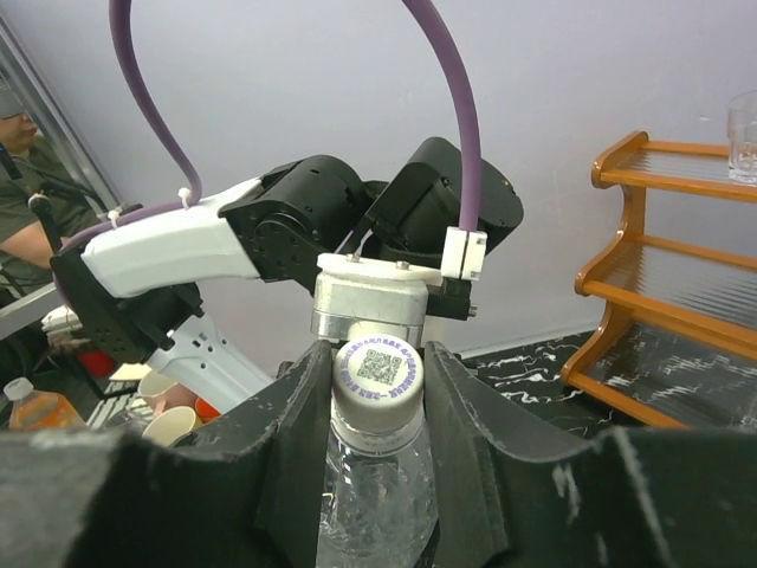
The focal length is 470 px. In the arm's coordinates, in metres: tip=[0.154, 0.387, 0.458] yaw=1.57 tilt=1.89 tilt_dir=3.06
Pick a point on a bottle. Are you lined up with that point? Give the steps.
Bottle: at (380, 514)
Spot straight below the gripper: (377, 349)
Gap right in the picture ~ -0.012 m
Gap up in the picture ~ -0.024 m
Picture right, in the arm's axes = (cos(yaw), sin(yaw)) = (cos(1.57), sin(1.57)) = (0.001, 1.000)
Picture up, in the arm's axes = (-sin(yaw), cos(yaw)) = (-1.000, 0.001)
Move = gap right * picture right + gap up * picture up = -0.012 * (0.001, 1.000) + (-0.024) * (-1.000, 0.001) = (0.024, -0.012) m
New position = tip + move = (0.154, 0.387) + (0.024, -0.012) = (0.178, 0.375) m
Length of the move = sqrt(0.024**2 + (-0.012)**2) = 0.027 m
Lined up (within 0.02 m)? 0.027 >= 0.02, so no
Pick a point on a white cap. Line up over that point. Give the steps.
White cap: at (376, 367)
Spot straight below the gripper: (377, 349)
Gap right in the picture ~ 0.000 m
Gap up in the picture ~ -0.009 m
Picture right, in the arm's axes = (cos(yaw), sin(yaw)) = (cos(1.57), sin(1.57)) = (0.001, 1.000)
Picture up, in the arm's axes = (-sin(yaw), cos(yaw)) = (-1.000, 0.001)
Move = gap right * picture right + gap up * picture up = 0.000 * (0.001, 1.000) + (-0.009) * (-1.000, 0.001) = (0.009, 0.000) m
New position = tip + move = (0.154, 0.387) + (0.009, 0.000) = (0.163, 0.387) m
Length of the move = sqrt(0.009**2 + 0.000**2) = 0.009 m
Lined up to begin with (within 0.02 m)? 0.009 < 0.02, so yes
